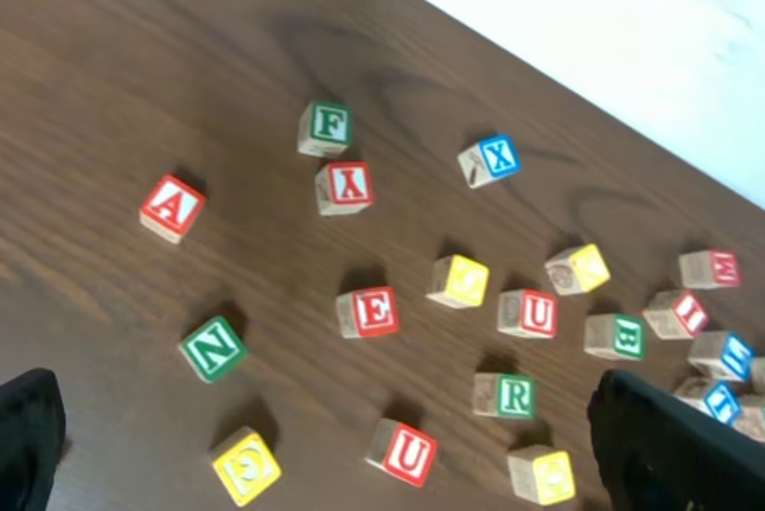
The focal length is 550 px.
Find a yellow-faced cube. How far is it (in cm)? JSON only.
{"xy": [245, 462], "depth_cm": 31.8}
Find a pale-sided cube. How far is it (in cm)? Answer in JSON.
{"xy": [541, 467], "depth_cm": 37.3}
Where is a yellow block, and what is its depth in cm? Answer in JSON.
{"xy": [465, 284], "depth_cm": 39.1}
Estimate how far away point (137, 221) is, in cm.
36.1
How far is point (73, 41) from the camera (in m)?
0.378
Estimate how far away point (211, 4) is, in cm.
41.7
